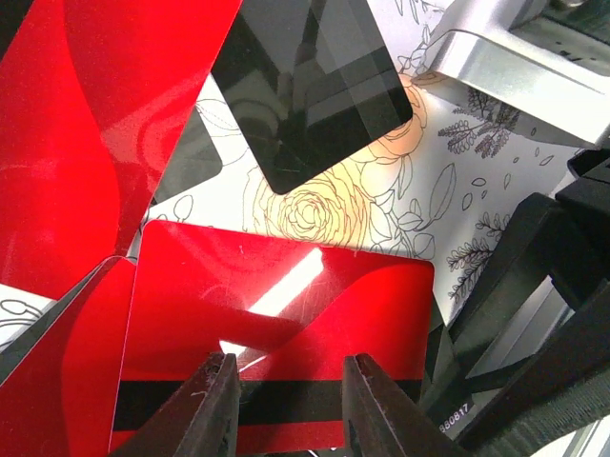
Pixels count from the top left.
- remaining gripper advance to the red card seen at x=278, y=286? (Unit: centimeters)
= 1.7
